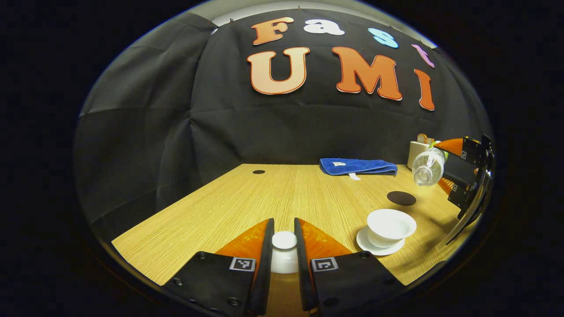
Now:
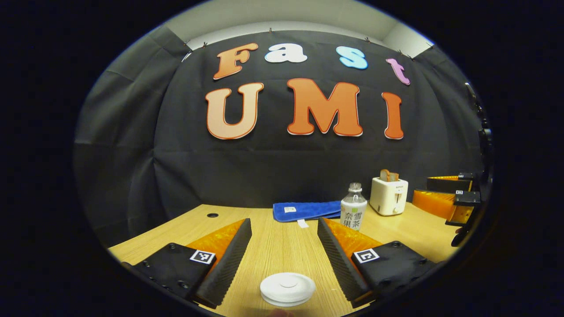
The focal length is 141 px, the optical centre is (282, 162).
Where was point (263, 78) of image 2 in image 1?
[306, 44]
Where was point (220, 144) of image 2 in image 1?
[266, 100]
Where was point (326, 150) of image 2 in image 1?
[371, 109]
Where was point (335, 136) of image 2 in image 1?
[379, 97]
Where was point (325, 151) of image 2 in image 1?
[371, 111]
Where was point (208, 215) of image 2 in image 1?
[253, 172]
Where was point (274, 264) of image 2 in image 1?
[347, 210]
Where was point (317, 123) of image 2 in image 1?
[363, 84]
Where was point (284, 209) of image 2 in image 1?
[334, 163]
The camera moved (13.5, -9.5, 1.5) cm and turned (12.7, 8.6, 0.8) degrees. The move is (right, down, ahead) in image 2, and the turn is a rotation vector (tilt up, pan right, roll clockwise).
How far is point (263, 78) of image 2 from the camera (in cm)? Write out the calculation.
In image 1: (306, 44)
Lens distortion: too large to triangulate
Estimated depth ≈ 60.9 cm
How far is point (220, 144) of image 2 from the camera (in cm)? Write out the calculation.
In image 1: (266, 100)
Lens distortion: too large to triangulate
Estimated depth ≈ 64.5 cm
